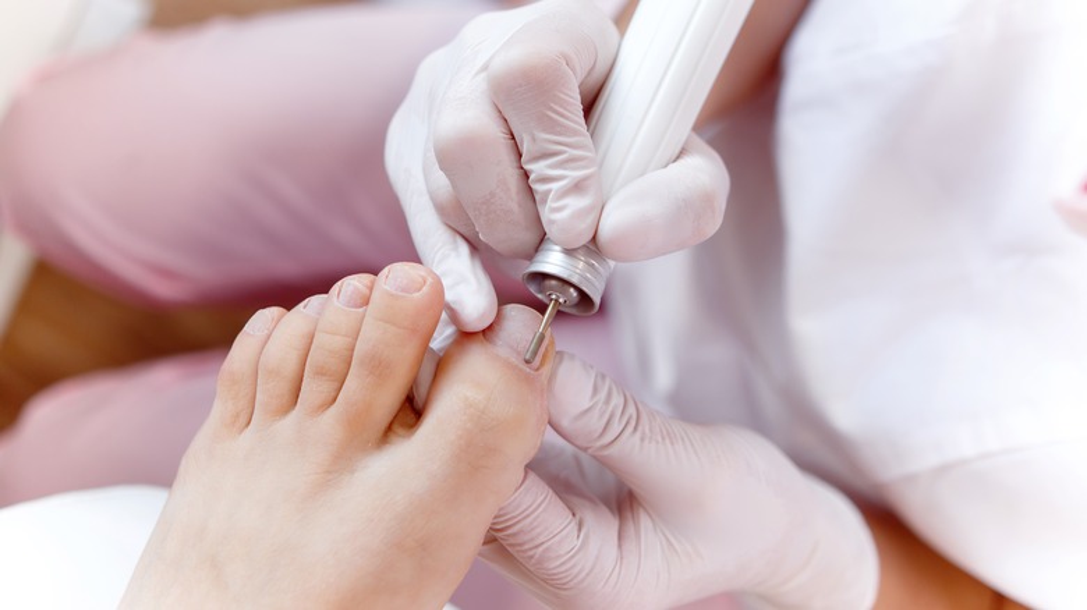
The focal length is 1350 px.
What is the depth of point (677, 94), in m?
0.355
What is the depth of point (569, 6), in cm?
37.8
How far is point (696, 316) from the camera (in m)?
0.489
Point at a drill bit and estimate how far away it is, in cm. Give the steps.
Location: (542, 329)
Endpoints: (527, 364), (558, 295)
Size in pixels = √((558 − 527)² + (364 − 295)²) = 76 px
Physical size ≈ 2.0 cm
Distance = focal length × physical size / size in pixels = 1350 × 2.0 / 76 = 35.5 cm
